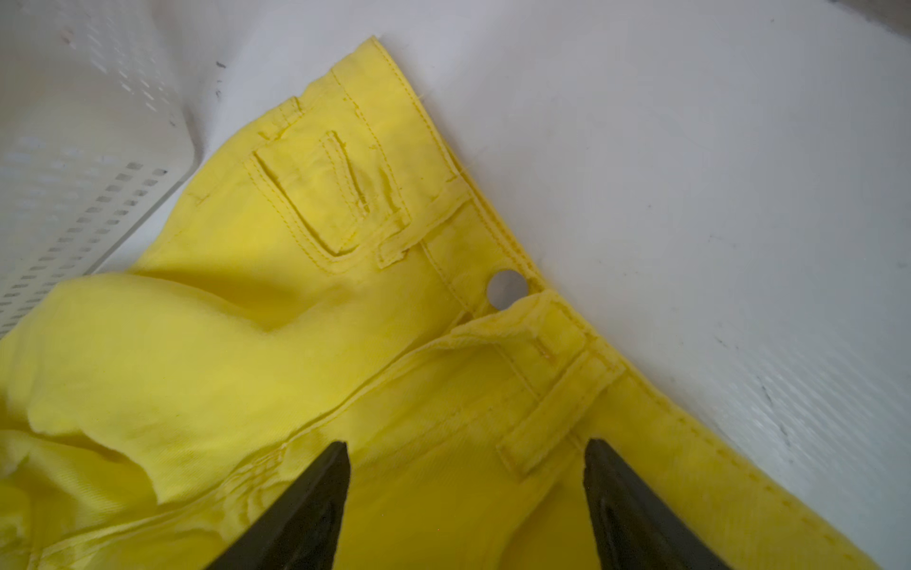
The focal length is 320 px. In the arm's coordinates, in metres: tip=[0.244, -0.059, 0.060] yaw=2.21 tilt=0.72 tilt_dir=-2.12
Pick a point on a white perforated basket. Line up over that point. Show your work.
White perforated basket: at (96, 147)
Going straight down, the gripper lands at: (489, 433)
Gap right in the picture ≈ -0.205 m
Gap up in the picture ≈ 0.129 m
Picture right, in the arm's axes = (cos(yaw), sin(yaw)) = (cos(2.21), sin(2.21)) = (-0.597, 0.803)
Picture up, in the arm's axes = (-sin(yaw), cos(yaw)) = (-0.803, -0.597)
Move = gap right · picture right + gap up · picture up = -0.205 · (-0.597, 0.803) + 0.129 · (-0.803, -0.597) = (0.019, -0.242) m
New position = tip + move = (0.244, -0.059) + (0.019, -0.242) = (0.263, -0.301) m
Distance to move = √(0.019² + (-0.242)²) = 0.243 m
Lined up before moving (within 0.02 m)? 0.243 ≥ 0.02, so no
